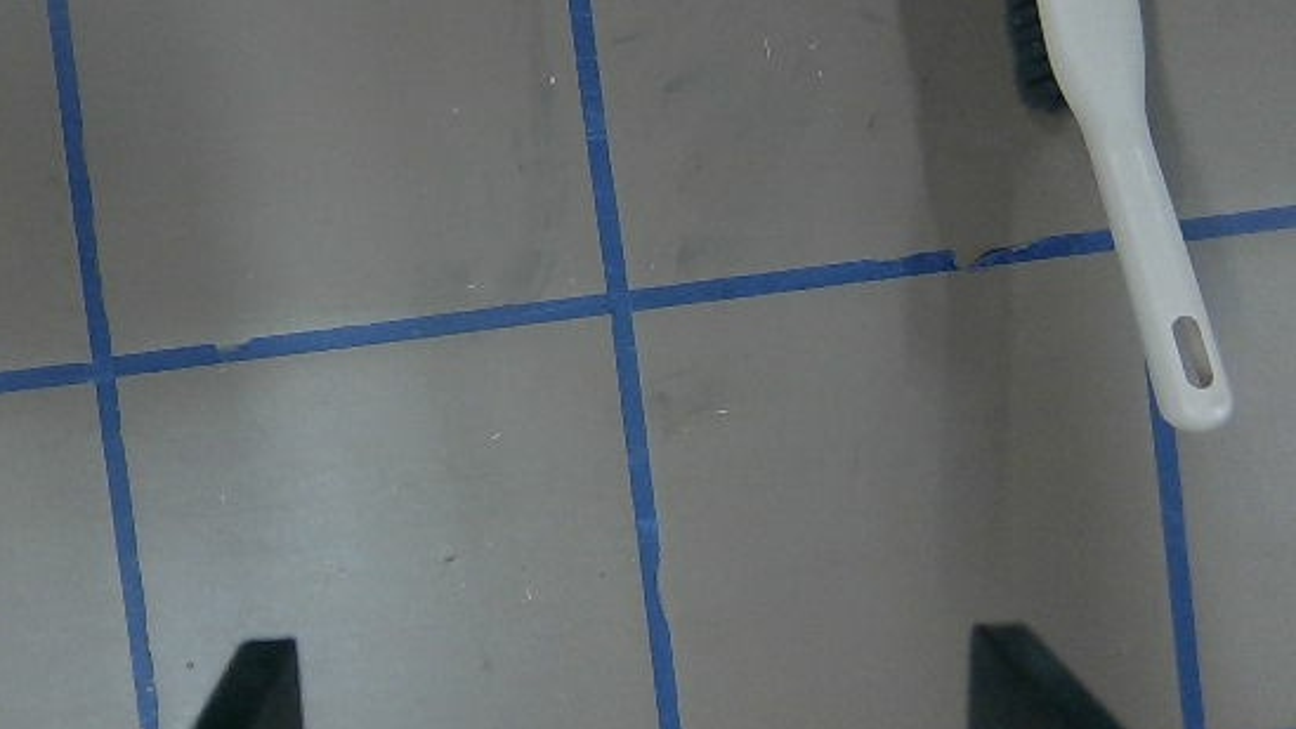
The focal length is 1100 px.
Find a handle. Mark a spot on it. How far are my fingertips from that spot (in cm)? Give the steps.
Where the fingertips would meet: pixel (626, 658), depth ≈ 16.0 cm
Handle: pixel (1188, 376), depth ≈ 41.0 cm
Ahead = object depth − fingertip depth = 41.0 − 16.0 = 25.0 cm
Right of the fingertips ≈ 23.0 cm
Down from the fingertips ≈ -1.6 cm
Distance = √(ahead² + right² + down²) = √(25.0² + 23.0² + (-1.6)²) = 34.0 cm
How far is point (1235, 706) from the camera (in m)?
0.499
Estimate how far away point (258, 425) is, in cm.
51.3
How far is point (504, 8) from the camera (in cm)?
50.3
